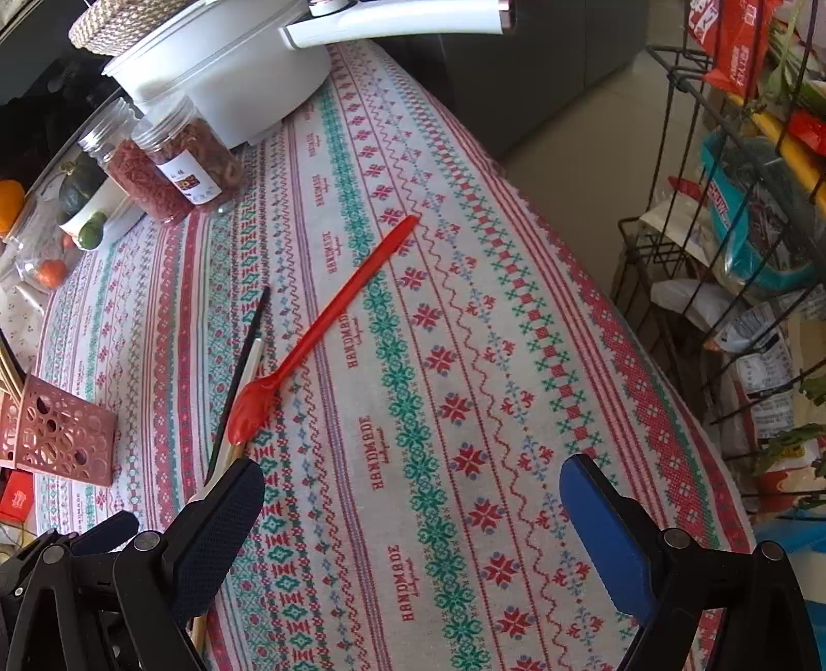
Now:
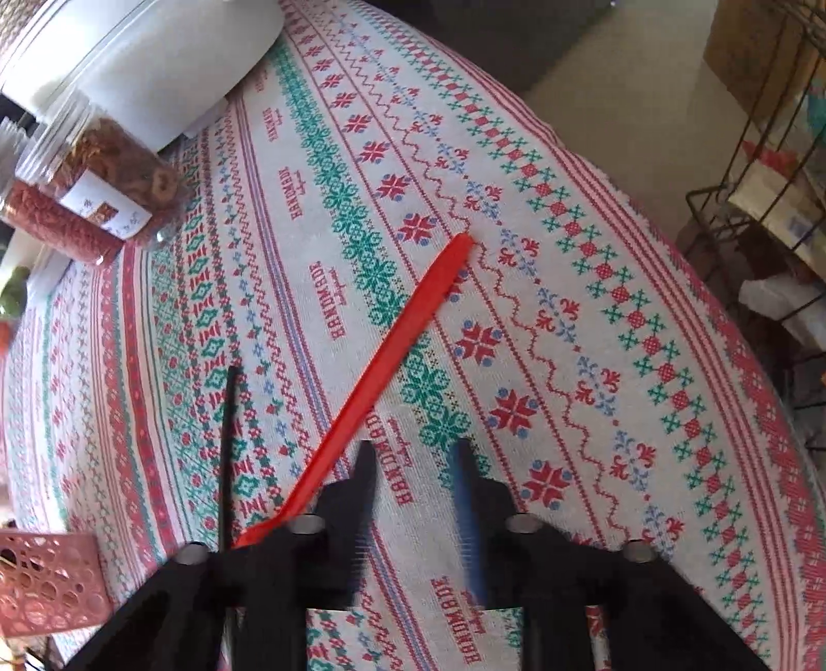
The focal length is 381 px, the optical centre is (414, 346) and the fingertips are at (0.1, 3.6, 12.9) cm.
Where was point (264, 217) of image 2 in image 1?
[298, 203]
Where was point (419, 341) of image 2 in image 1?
[378, 275]
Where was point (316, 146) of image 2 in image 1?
[339, 163]
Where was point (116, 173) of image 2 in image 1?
[204, 156]
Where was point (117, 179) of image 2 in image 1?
[204, 160]
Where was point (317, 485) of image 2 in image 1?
[301, 356]
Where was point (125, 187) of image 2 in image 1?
[208, 168]
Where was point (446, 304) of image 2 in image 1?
[398, 257]
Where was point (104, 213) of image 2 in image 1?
[189, 182]
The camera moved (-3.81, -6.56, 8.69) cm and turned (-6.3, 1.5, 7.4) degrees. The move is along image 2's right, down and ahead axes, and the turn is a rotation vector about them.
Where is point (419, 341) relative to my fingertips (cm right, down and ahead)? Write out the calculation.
Match in image 1: (378, 275)
Lens distortion: small
Corrected for the turn = (378, 275) rotated by (6.3, -1.5, -7.4) degrees = (355, 236)
Parallax in y = 236 − 341 = -105 px
Pixels from centre = 236 − 346 = -110 px
Depth = (focal length × move down − pixels from centre × move ahead) ÷ parallax = (381 × (-6.56) − (-110) × 8.69) ÷ (-105) = (-2499.36 − (-955.9)) ÷ (-105) = -1543.46 ÷ (-105) = 14.7 cm
Right of the camera = (x − centre x) × depth ÷ focal length = (419 − 414) × 14.7 ÷ 381 = 0.2 cm
Down from the camera = (y − centre y) × depth ÷ focal length = (341 − 346) × 14.7 ÷ 381 = -0.2 cm
From the fingertips = (right, down, depth) − fingertips = (0.2, -0.2, 14.7) − (0.1, 3.6, 12.9) = (0.1, -3.8, 1.8) cm
Is that point where the fingertips would close? no
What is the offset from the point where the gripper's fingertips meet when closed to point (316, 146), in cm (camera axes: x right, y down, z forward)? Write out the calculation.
Match in image 1: (339, 163)
Lens distortion: too large to triangulate
Estimated depth ≈ 19.0 cm
Right of the camera ≈ -5.6 cm
Down from the camera ≈ -11.4 cm
From the fingertips = (right, down, depth) − fingertips = (-5.6, -11.4, 19.0) − (0.1, 3.6, 12.9) = (-5.7, -15.0, 6.1) cm
Is that point where the fingertips would close? no
